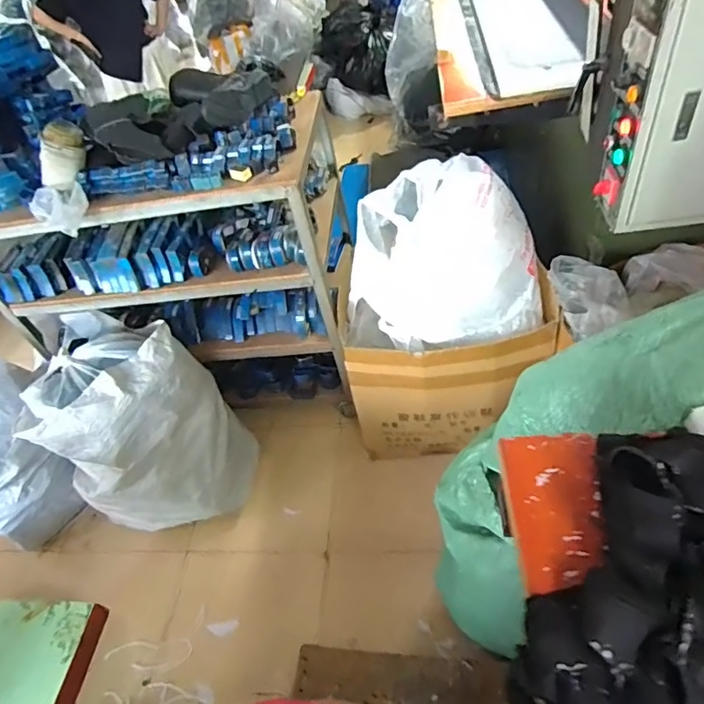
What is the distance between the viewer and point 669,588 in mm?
445

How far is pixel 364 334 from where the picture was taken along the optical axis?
1.514 metres

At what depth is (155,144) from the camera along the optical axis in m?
1.386

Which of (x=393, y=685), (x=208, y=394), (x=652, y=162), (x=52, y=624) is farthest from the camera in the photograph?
(x=208, y=394)

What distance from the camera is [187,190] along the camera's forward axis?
4.212ft

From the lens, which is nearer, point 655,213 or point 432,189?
point 655,213

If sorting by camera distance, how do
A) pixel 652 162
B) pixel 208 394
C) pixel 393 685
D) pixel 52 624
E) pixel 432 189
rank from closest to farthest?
pixel 52 624, pixel 652 162, pixel 393 685, pixel 432 189, pixel 208 394

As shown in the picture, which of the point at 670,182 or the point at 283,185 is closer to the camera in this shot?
the point at 670,182

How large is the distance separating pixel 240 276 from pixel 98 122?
544mm

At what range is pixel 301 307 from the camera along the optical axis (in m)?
1.683

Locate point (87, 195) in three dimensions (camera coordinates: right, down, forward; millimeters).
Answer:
(-700, -413, 1313)

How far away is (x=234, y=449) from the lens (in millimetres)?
1708

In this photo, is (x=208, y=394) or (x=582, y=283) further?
(x=208, y=394)

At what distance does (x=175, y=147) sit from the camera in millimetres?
1413

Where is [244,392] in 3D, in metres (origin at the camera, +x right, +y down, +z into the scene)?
(-0.410, 0.155, 1.882)

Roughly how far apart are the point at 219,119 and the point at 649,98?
1026mm

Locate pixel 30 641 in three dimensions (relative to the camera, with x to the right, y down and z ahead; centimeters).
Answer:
(-54.2, 48.8, 83.1)

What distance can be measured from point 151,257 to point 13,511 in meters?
0.964

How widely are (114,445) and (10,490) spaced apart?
17.70 inches

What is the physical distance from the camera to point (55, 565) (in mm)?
1609

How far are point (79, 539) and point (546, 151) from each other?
2.124 meters

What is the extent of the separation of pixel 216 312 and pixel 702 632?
161.5 cm

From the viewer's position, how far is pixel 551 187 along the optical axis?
1.812m
